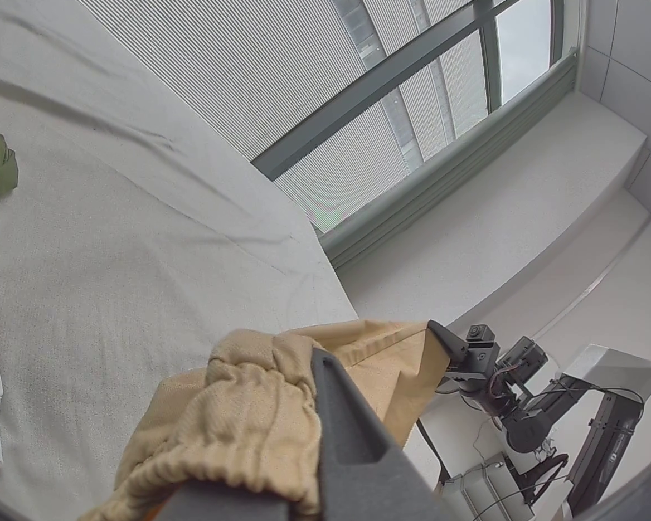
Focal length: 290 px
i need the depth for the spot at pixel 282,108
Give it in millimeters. ~1292 millimeters
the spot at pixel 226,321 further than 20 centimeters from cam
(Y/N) Y
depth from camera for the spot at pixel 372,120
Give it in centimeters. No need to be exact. ~147 centimeters
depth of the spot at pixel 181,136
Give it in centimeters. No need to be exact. ~70 centimeters
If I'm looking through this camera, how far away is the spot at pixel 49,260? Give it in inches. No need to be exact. ~9 inches
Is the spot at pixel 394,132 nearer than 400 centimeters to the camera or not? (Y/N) Y
